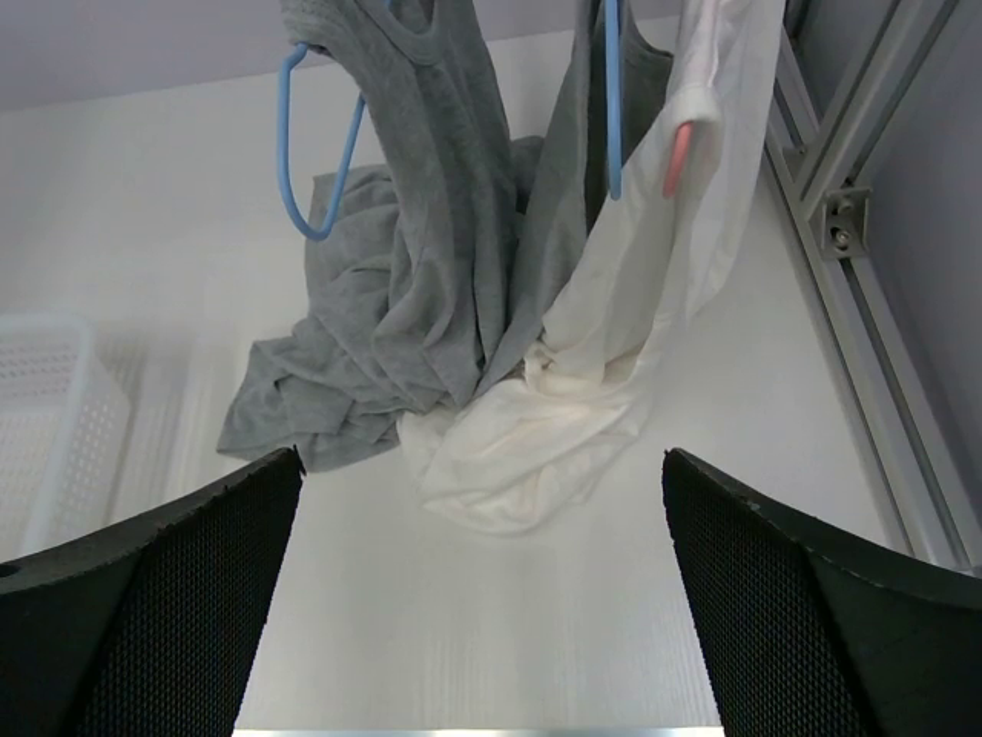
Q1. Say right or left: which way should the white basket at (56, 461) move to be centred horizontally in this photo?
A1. Right

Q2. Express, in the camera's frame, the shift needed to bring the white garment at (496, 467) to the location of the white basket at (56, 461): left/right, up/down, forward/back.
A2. 315 mm left; 5 mm up; 12 mm back

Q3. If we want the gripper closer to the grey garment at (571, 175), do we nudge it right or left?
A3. Right

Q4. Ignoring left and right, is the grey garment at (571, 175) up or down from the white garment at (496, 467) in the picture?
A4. Up

